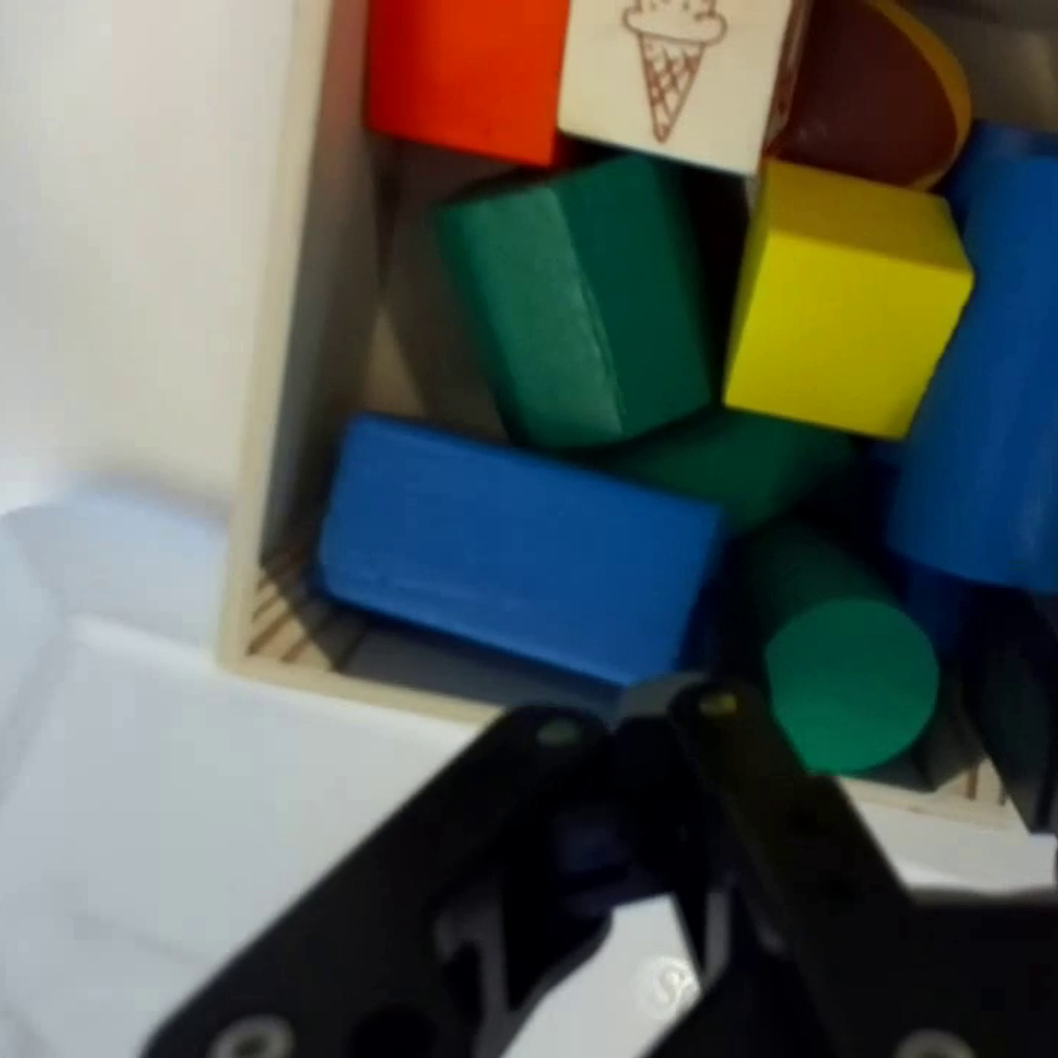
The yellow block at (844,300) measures 3.2 cm across.
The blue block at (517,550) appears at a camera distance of 15.9 cm.
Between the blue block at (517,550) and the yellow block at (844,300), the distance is 5.9 cm.
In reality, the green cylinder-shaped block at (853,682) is 2.3 cm wide.
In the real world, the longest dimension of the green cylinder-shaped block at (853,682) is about 4.0 cm.
